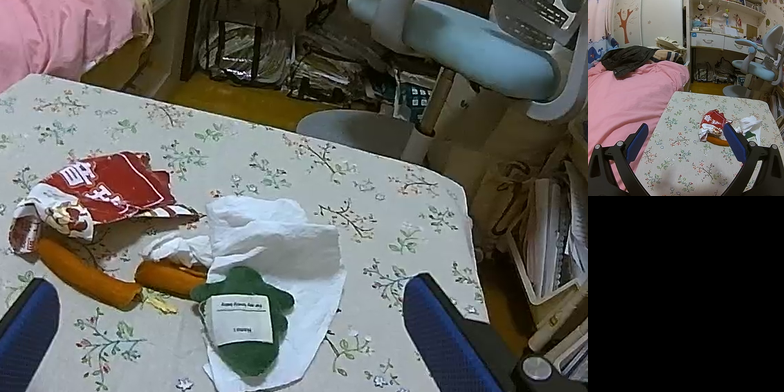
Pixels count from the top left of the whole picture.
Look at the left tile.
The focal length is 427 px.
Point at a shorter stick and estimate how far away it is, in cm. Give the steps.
Position in the image: (169, 275)
Edges: (137, 268), (197, 286)
Size in pixels = √((197 - 137)² + (286 - 268)²) = 63 px
Actual size ≈ 4.1 cm
Depth = focal length × actual size / size in pixels = 427 × 4.1 / 63 = 27.8 cm
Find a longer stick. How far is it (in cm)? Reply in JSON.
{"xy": [86, 272], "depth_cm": 25.9}
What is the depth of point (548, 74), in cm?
55.8
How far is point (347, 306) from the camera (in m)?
0.290
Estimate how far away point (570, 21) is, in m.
0.525
